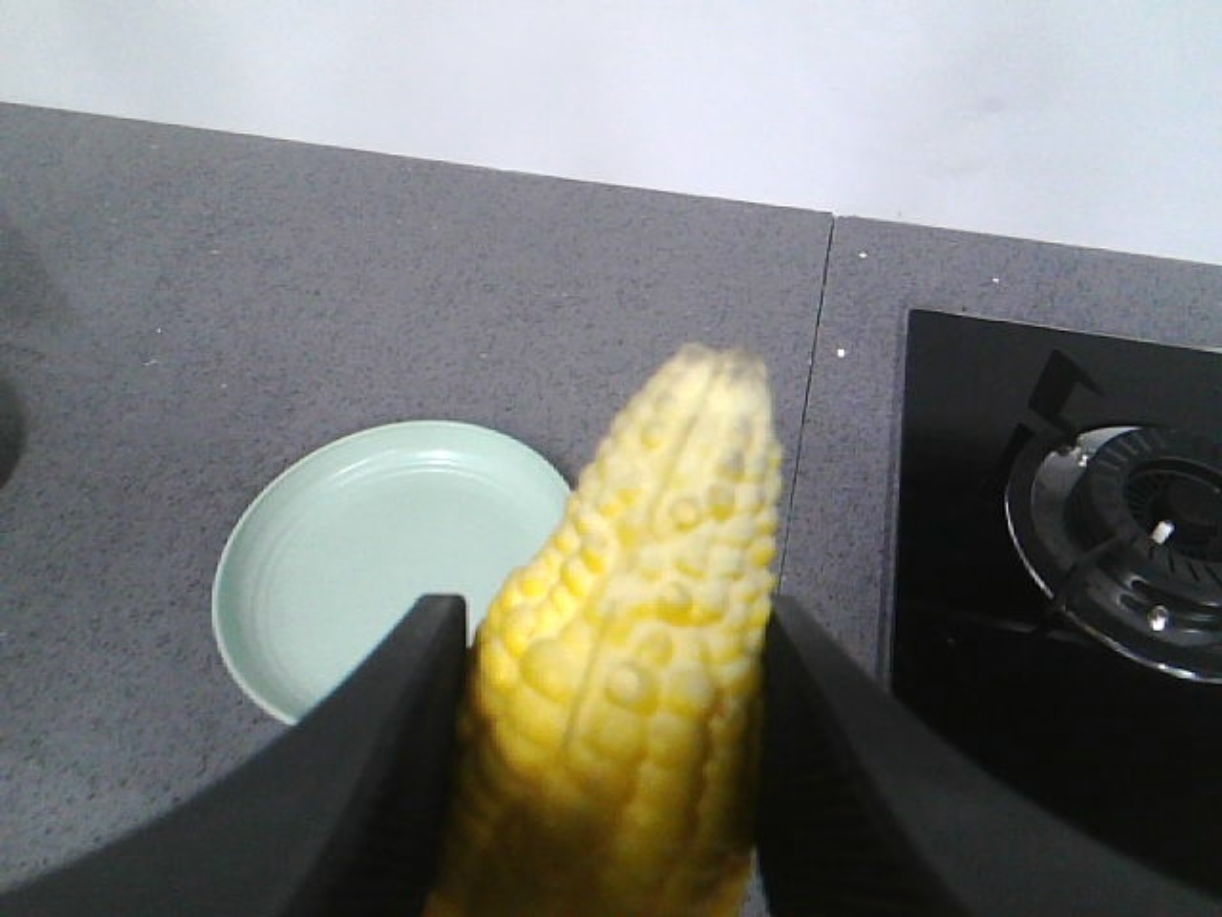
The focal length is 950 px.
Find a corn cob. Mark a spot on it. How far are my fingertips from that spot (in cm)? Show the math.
Where the fingertips would meet: pixel (611, 661), depth ≈ 12.0 cm
Corn cob: pixel (608, 726), depth ≈ 9.7 cm
Forward = object depth - fingertip depth = 9.7 - 12.0 = -2.3 cm
Right of the fingertips ≈ 0.0 cm
Down from the fingertips ≈ 0.1 cm
Distance = √(forward² + right² + down²) = √((-2.3)² + 0.0² + 0.1²) = 2.3 cm
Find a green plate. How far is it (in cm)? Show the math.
Location: (396, 514)
Edges: (214, 631), (551, 464)
Apparent size = √((551 - 214)² + (631 - 464)²) = 376 px
Physical size ≈ 19.8 cm
Distance = focal length · physical size / apparent size = 950 · 19.8 / 376 = 50.0 cm
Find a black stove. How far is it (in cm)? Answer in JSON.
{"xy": [1058, 635], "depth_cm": 50.2}
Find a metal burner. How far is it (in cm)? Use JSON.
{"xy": [1114, 511], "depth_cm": 51.3}
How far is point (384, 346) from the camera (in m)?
0.660
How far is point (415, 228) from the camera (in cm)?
75.0
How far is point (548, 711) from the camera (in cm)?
9.9
